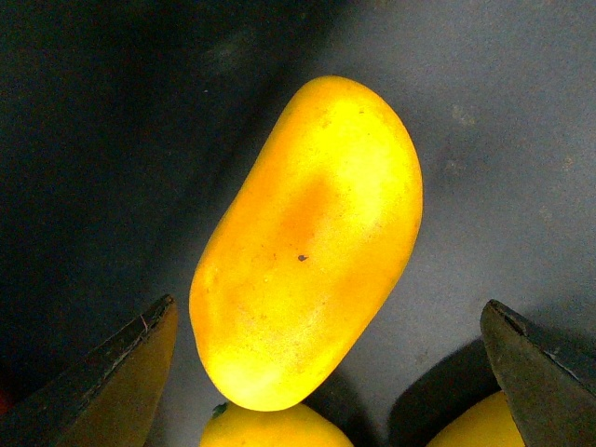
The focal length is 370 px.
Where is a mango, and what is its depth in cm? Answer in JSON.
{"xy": [307, 232], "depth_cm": 10.6}
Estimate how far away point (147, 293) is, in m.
0.182
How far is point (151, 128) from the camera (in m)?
0.159
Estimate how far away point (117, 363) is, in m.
0.072
